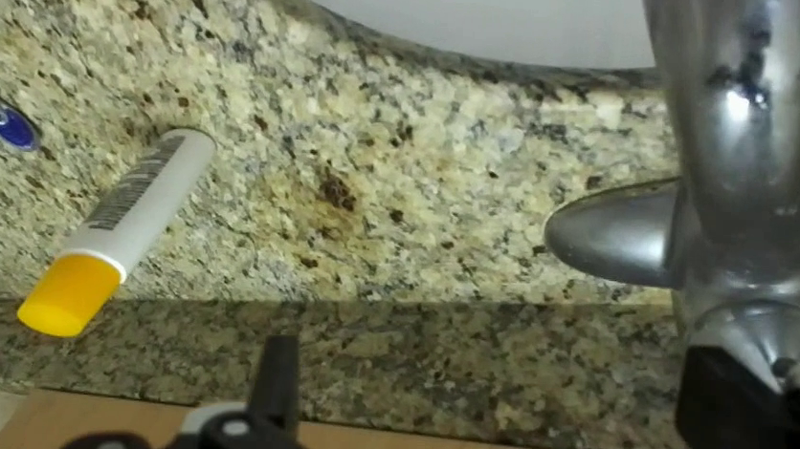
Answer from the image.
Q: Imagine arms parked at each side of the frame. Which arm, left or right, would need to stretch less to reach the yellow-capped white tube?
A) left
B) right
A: A
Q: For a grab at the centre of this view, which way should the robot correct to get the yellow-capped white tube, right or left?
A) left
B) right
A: A
